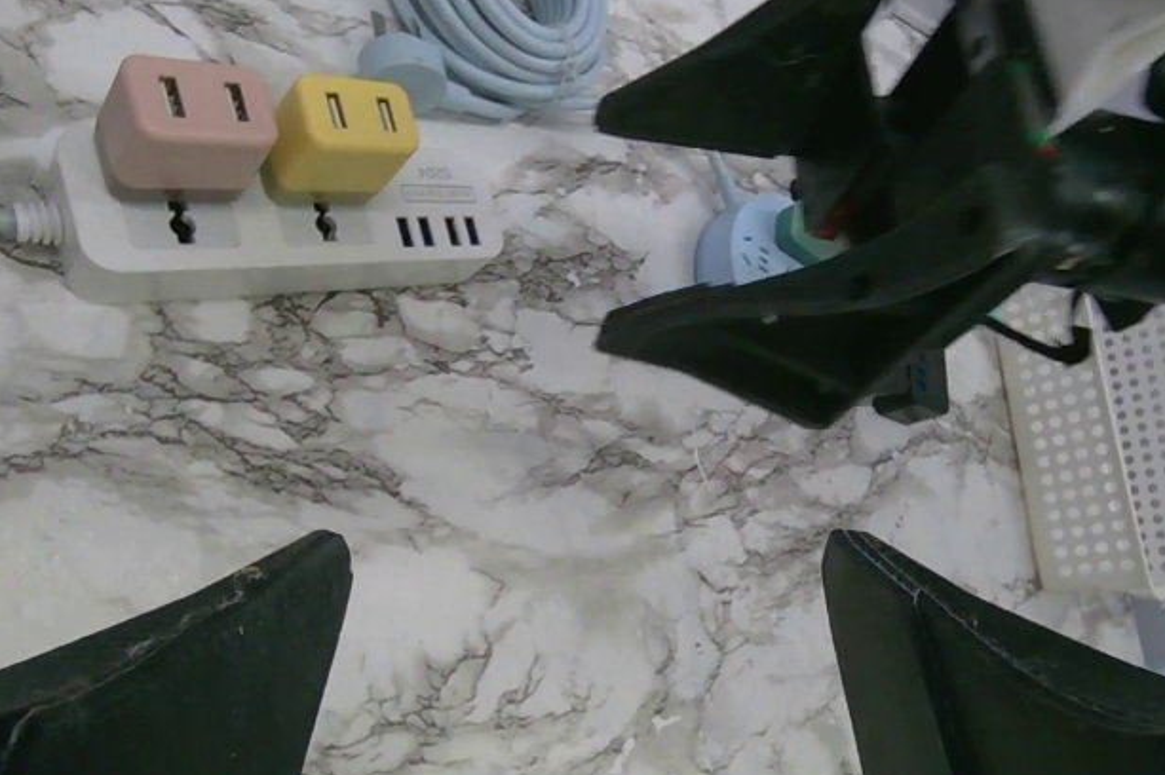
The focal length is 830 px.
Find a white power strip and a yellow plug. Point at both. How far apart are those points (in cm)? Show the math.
White power strip: at (261, 247), depth ~ 28.7 cm
Yellow plug: at (344, 118), depth ~ 26.7 cm
Difference in the image plane ~ 5.2 cm
Depth difference = 28.7 - 26.7 = 2.0 cm
Straight-line distance = sqrt(difference in the image plane**2 + depth difference**2) = sqrt(5.2**2 + 2.0**2) = 5.6 cm
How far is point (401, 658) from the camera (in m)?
0.321
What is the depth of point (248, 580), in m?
0.114
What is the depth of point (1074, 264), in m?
0.256
